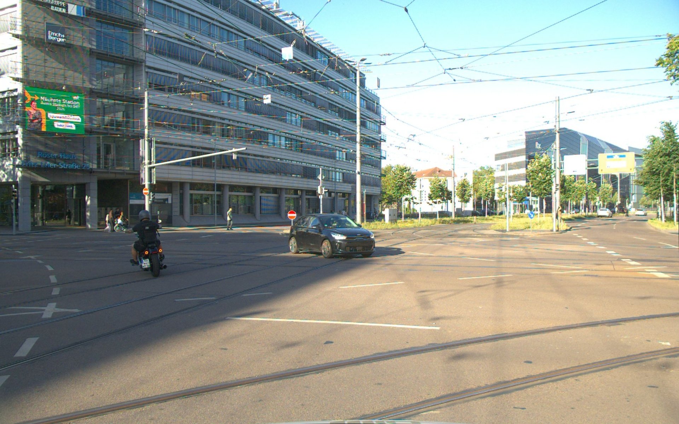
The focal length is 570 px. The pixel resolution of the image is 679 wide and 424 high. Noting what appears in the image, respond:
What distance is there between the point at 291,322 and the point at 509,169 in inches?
1370

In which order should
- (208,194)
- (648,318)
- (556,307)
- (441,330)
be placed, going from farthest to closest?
(208,194) → (556,307) → (648,318) → (441,330)

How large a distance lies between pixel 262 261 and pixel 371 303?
28.0 feet

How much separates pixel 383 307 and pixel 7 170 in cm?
4769

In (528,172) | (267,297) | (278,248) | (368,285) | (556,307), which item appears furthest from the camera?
(528,172)

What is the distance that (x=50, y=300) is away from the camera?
1031 cm

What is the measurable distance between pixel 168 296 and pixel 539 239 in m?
22.0

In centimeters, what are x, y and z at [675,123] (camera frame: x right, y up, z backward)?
(2469, 607, -4261)

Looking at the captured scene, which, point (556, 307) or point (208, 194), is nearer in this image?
point (556, 307)

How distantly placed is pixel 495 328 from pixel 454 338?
2.60ft

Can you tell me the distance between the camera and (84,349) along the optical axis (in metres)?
6.56

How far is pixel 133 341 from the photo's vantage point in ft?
22.5

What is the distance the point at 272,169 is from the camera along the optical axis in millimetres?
69930

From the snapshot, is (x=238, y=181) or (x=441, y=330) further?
(x=238, y=181)

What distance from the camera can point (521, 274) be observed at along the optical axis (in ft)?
44.3

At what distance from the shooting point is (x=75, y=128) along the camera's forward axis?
47.3 meters

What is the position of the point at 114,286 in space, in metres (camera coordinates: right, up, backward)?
(-4.87, -1.57, -12.08)

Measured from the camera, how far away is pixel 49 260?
1921 cm

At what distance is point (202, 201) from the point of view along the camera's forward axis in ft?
222

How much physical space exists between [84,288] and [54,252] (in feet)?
42.2

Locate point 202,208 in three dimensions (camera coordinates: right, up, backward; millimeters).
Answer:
(-15029, -38, -59963)

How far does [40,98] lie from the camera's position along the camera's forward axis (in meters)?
45.5
